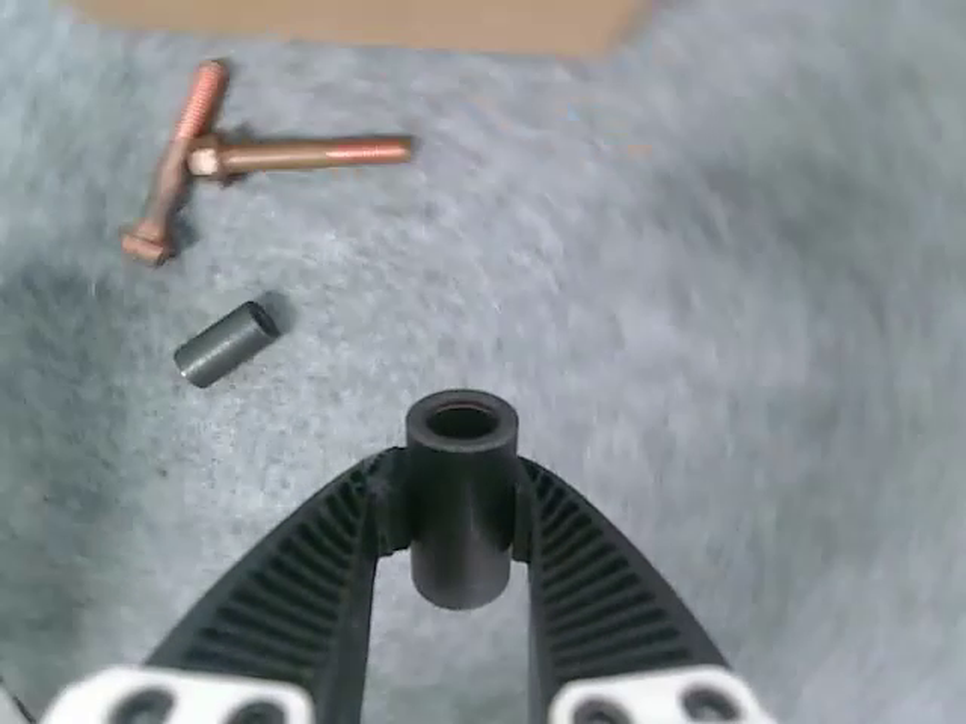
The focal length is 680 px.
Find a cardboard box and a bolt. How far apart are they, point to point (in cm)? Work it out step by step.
Cardboard box: at (507, 26), depth ≈ 22.4 cm
Bolt: at (148, 242), depth ≈ 24.4 cm
Offset in the image plane ≈ 14.4 cm
Depth offset = 24.4 − 22.4 = 2.0 cm
Total distance = √(offset in the image plane² + depth offset²) = √(14.4² + 2.0²) = 14.5 cm
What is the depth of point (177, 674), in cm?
7.5
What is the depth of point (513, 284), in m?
0.26
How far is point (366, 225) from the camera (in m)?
0.26
